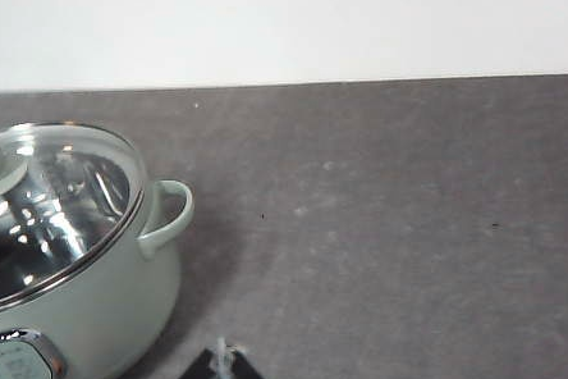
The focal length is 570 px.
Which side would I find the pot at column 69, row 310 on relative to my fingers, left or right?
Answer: left
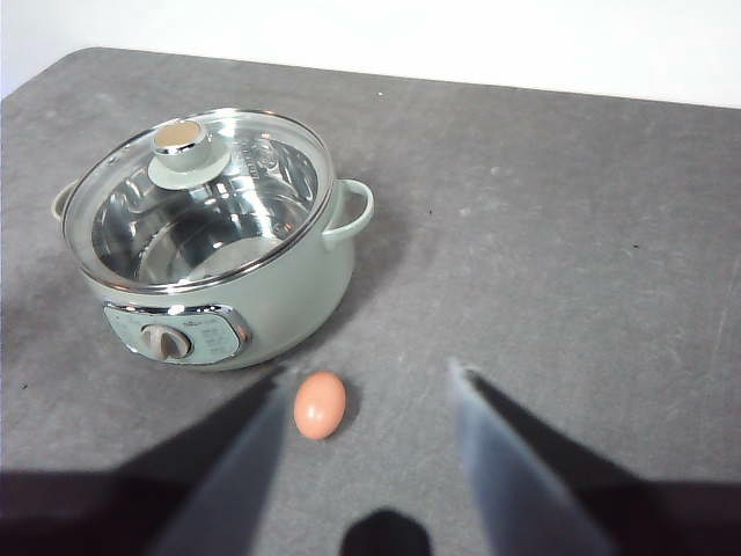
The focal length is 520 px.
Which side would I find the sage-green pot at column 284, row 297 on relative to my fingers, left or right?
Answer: left
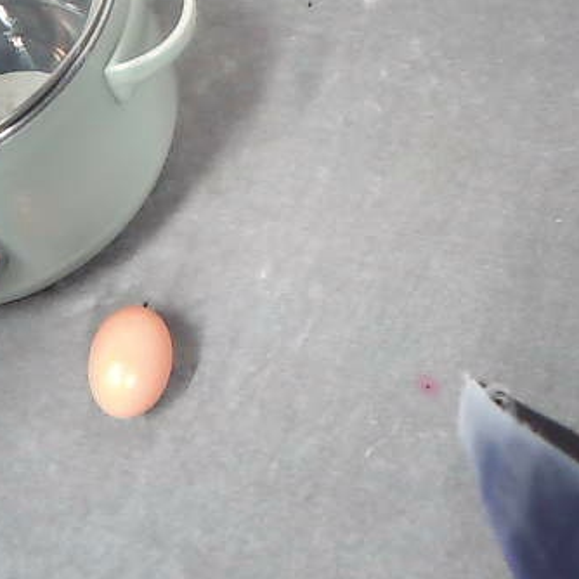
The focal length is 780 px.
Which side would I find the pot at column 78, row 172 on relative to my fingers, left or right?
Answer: left
